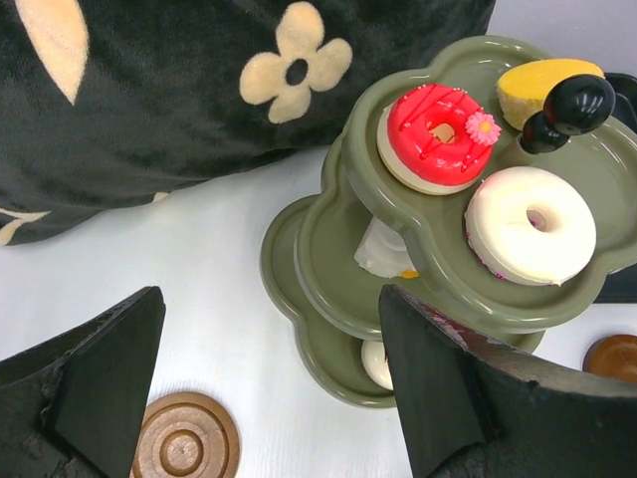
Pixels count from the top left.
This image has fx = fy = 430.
Q: Switching sharp focus from the small white donut located at (373,358) to the yellow cake, should the focus distance move farther or nearer?
A: nearer
Q: Which of the small white donut located at (373,358) or the yellow cake would a ball rolled straight from the camera at constant speed take longer to hit, if aimed at each in turn?
A: the small white donut
Q: If a crop box centered on the yellow cake were slid until it was centered on the small white donut located at (373,358), would it slide left or right?
A: left
Q: Which direction, left or right in the image, do you nudge the yellow cake to move it nearer the small white donut located at (373,358)?
A: left
Q: If this photo were printed across a two-page spread, which page would the red donut located at (438,131) be on, left or right?
A: right
